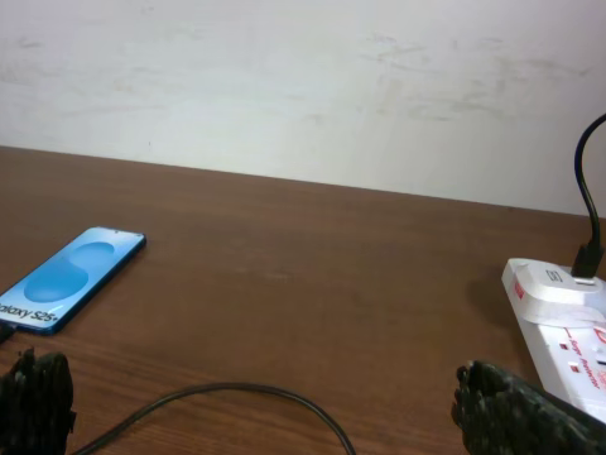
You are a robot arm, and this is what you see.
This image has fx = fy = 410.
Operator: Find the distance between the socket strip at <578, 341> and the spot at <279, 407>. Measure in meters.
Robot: 0.23 meters
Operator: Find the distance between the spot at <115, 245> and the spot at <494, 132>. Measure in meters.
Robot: 0.50 meters
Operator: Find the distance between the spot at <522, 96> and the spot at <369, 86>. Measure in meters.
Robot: 0.19 meters
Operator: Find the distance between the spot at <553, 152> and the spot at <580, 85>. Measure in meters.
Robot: 0.09 meters
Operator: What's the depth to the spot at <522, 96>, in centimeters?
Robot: 54 centimeters
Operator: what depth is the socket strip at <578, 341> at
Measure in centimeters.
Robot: 33 centimeters
